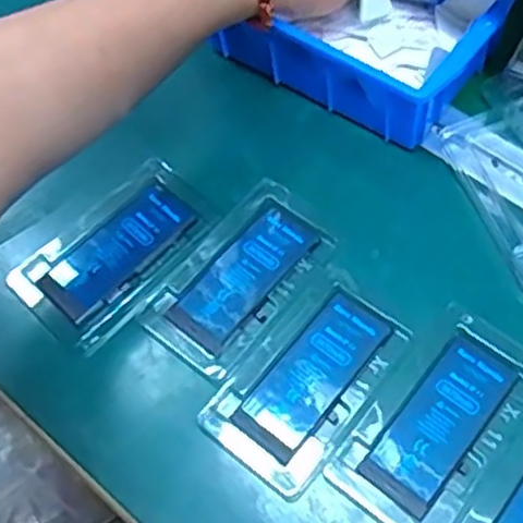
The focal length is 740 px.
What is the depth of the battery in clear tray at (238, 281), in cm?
46.9
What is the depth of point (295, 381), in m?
0.431
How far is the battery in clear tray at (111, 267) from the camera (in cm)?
48.3
